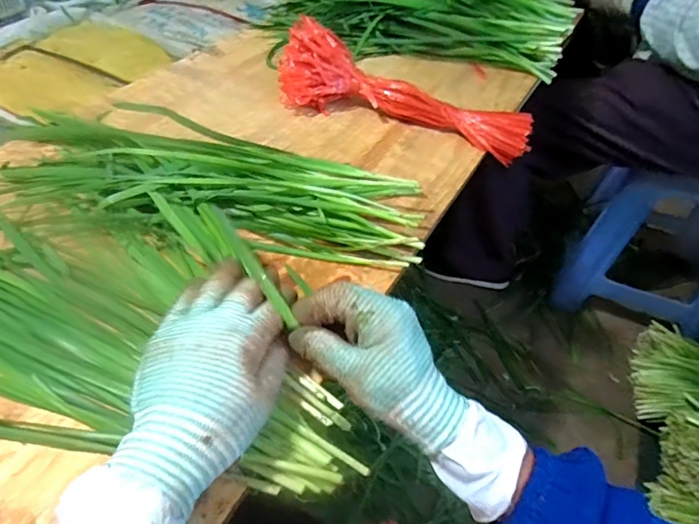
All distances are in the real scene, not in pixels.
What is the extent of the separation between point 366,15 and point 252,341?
63.4 centimetres

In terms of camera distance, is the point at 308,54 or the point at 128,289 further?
the point at 308,54

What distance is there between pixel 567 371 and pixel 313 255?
2.998ft

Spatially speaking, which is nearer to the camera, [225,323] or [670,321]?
[225,323]

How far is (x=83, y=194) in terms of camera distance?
461 millimetres

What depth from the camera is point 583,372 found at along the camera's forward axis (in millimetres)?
1134

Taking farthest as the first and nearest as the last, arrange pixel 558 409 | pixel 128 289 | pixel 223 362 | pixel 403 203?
pixel 558 409, pixel 403 203, pixel 128 289, pixel 223 362

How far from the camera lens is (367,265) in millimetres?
433

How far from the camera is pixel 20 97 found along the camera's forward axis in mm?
1078

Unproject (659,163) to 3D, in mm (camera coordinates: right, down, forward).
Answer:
(599, -190, 927)

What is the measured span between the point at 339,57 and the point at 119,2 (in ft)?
4.268

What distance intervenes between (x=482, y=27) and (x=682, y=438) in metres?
0.809

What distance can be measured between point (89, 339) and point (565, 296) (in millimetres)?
1146

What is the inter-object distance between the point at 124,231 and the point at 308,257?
16.7 cm

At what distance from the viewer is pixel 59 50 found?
1.209 m

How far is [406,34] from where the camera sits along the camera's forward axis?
2.447 feet

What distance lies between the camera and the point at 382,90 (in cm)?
59.4

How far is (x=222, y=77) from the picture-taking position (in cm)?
67.3

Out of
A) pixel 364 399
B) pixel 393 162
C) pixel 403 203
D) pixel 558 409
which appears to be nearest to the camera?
pixel 364 399

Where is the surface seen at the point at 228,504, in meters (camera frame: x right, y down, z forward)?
(-0.074, 0.149, 0.293)

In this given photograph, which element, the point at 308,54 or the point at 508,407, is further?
the point at 508,407

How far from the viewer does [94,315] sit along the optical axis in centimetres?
36.7

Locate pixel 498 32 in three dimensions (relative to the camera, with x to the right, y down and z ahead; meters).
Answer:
(0.227, -0.350, 0.730)
